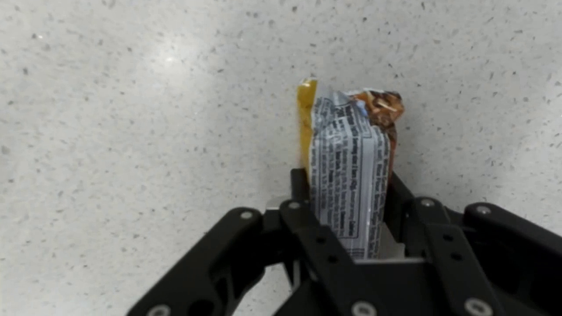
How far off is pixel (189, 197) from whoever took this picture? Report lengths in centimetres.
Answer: 16.8 centimetres
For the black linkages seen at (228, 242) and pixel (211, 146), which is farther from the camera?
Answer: Pixel (211, 146)
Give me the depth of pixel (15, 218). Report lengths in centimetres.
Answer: 16.6 centimetres
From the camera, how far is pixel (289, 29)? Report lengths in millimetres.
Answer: 141 millimetres
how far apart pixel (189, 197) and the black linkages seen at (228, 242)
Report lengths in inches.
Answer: 2.8 inches
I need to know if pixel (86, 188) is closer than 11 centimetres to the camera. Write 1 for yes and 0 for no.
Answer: 0
